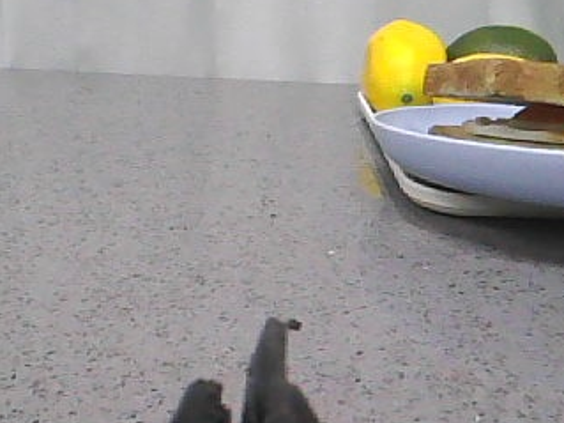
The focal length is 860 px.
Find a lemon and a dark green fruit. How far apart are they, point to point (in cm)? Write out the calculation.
Lemon: pixel (405, 61), depth ≈ 62.6 cm
Dark green fruit: pixel (499, 43), depth ≈ 63.4 cm
Gap in the image plane ≈ 7.1 cm
Depth gap = 63.4 - 62.6 = 0.8 cm
Total distance = √(gap in the image plane² + depth gap²) = √(7.1² + 0.8²) = 7.1 cm
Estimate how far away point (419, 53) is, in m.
0.628
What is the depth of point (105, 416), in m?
0.279
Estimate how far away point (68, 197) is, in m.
0.474
